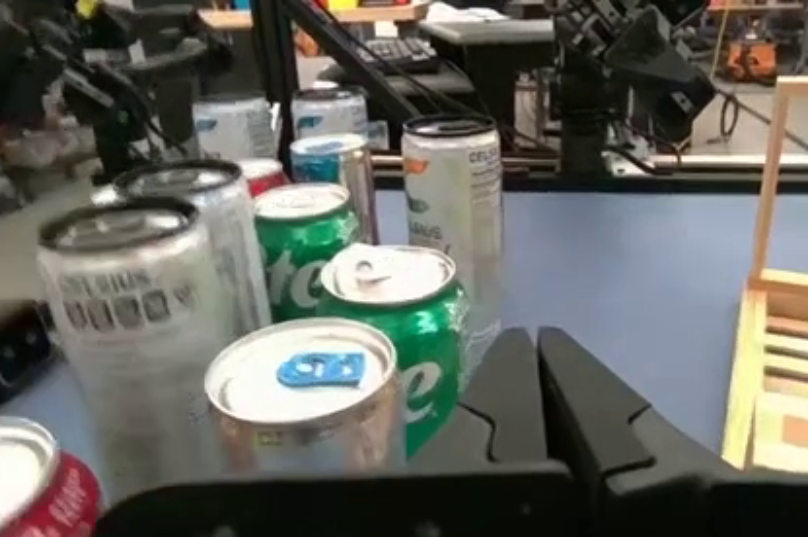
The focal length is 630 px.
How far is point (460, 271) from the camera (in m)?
0.377
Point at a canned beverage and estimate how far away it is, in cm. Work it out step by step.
Position in the image: (302, 384)
Opposite edges: (209, 399), (402, 391)
Span in the image = √((402 − 209)² + (399 − 391)²) = 193 px
Physical span ≈ 5.1 cm
Depth = focal length × physical span / span in the image = 630 × 5.1 / 193 = 16.6 cm
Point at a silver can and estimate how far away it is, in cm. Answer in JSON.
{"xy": [133, 285], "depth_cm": 21.6}
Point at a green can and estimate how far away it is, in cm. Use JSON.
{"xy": [394, 290], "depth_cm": 24.3}
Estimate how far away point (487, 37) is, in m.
1.213
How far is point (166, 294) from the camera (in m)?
0.222
